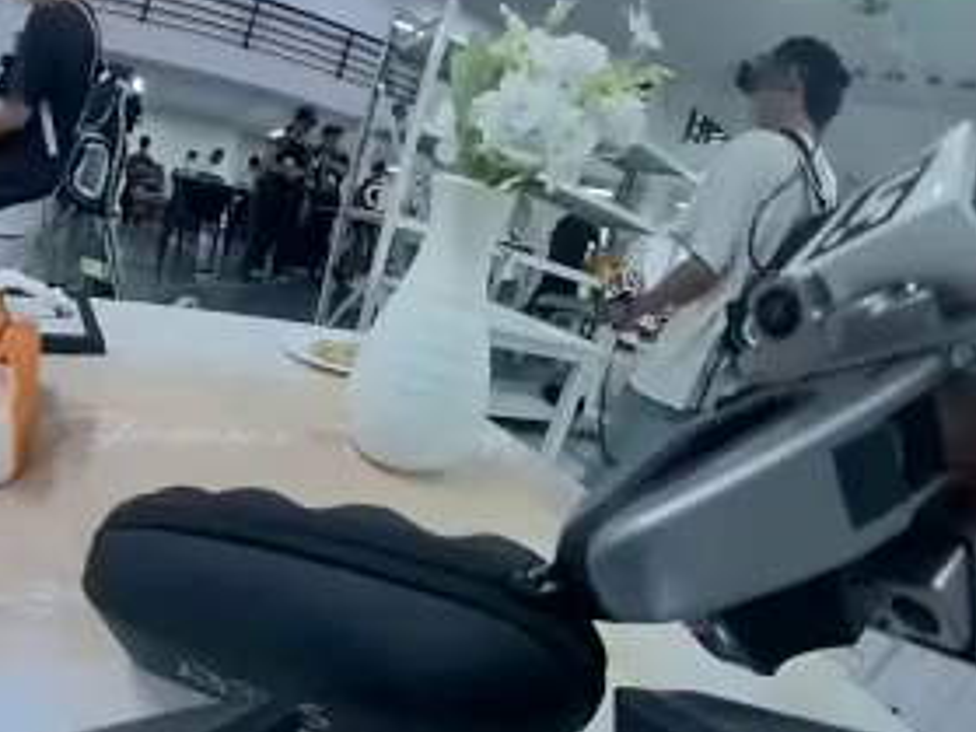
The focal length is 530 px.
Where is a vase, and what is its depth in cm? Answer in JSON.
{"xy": [432, 366], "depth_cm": 34.4}
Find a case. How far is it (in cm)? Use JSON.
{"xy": [341, 628], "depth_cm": 10.4}
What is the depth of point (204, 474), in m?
0.295
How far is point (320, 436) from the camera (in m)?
0.394
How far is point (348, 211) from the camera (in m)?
2.613
